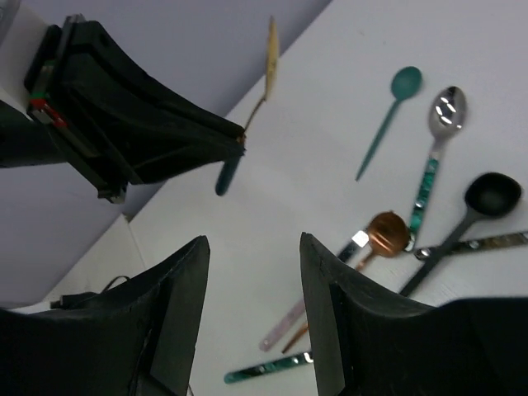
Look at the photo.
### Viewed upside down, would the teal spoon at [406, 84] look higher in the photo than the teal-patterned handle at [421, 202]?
no

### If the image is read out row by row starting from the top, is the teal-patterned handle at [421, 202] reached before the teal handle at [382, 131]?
no

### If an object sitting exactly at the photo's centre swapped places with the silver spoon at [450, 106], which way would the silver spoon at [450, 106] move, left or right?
left

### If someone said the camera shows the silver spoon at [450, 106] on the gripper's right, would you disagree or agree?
agree

